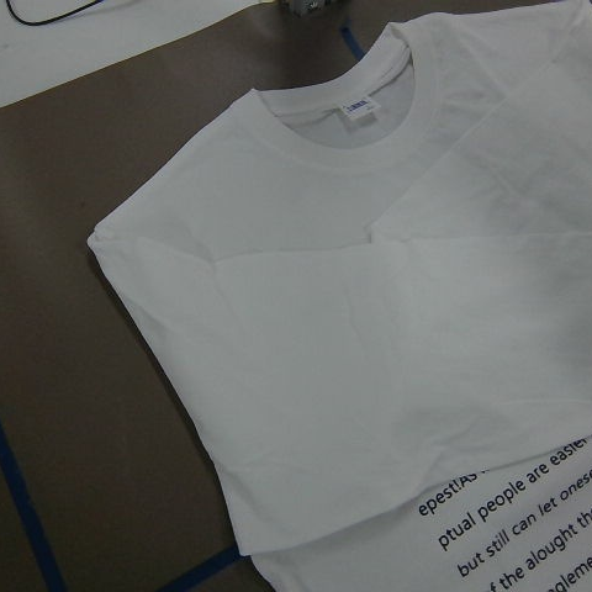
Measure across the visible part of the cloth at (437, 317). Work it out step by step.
Real size ≈ 35.0 cm
Edges: (346, 74), (494, 466)
Size in pixels = √((494 - 346)² + (466 - 74)²) = 419 px
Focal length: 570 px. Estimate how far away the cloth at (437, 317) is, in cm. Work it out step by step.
Distance from the camera = focal length × real size / size in pixels = 570 × 35.0 / 419 = 47.6 cm
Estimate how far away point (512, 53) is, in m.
0.54
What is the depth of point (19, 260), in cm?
42.5
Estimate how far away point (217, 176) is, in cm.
46.5
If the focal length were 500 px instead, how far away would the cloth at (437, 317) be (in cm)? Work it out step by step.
Distance from the camera = focal length × real size / size in pixels = 500 × 35.0 / 419 = 41.8 cm
